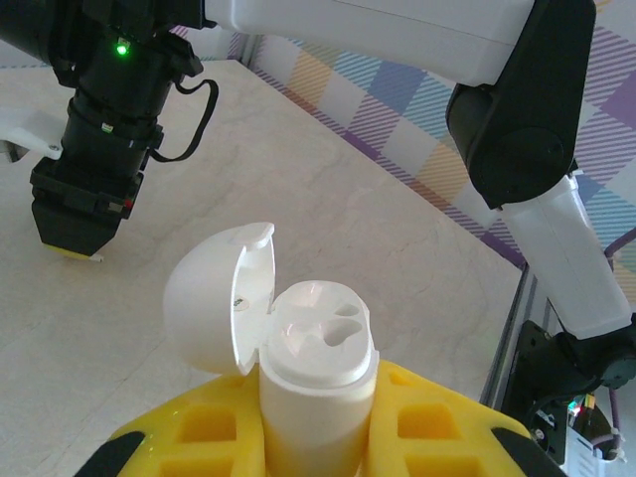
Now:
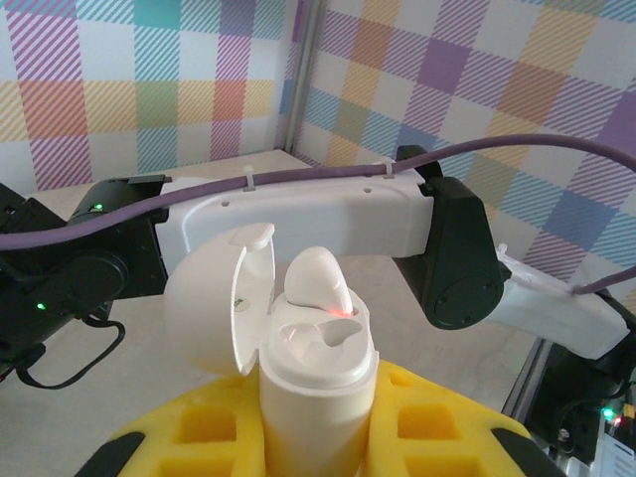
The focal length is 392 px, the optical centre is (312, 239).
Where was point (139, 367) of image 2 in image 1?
[34, 363]
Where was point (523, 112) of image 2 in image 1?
hidden
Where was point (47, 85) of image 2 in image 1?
out of view
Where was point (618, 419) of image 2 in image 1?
[578, 409]
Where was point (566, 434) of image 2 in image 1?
[541, 435]
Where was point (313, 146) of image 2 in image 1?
[276, 62]
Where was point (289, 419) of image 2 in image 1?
on the gripper
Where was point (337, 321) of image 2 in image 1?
moved
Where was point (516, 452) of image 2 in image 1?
on the gripper
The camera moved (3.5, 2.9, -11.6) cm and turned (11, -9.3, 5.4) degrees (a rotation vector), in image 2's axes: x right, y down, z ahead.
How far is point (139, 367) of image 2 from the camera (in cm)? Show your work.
In image 1: (34, 363)
Lens distortion: small
With the camera's turn undone = (34, 363) rotated by (-11, 9.3, -5.4) degrees = (118, 459)
Disparity in y = 459 - 367 = 92 px
Pixels from centre = 459 - 239 = 220 px
Depth = (focal length × move down - pixels from centre × move ahead) / disparity = (392 × 2.9 - 220 × (-11.6)) / 92 = (1136.8 - (-2552)) / 92 = 3688.8 / 92 = 40.1 cm
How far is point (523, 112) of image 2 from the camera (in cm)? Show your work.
In image 1: hidden, so can't triangulate
Estimated depth ≈ 71.7 cm
